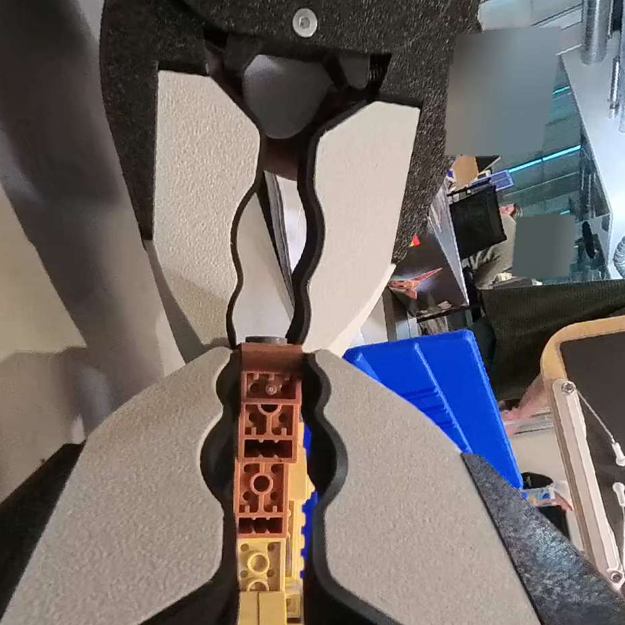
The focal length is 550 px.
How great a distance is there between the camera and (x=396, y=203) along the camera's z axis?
16.0cm

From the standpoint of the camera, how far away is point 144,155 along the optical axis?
144mm

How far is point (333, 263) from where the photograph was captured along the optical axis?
0.16 m

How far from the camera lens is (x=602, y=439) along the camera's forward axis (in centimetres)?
57.6

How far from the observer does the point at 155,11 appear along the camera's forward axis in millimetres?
139

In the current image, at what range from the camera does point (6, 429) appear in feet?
0.43

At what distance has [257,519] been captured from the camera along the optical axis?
0.490 ft

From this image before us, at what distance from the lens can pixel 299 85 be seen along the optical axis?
169 mm
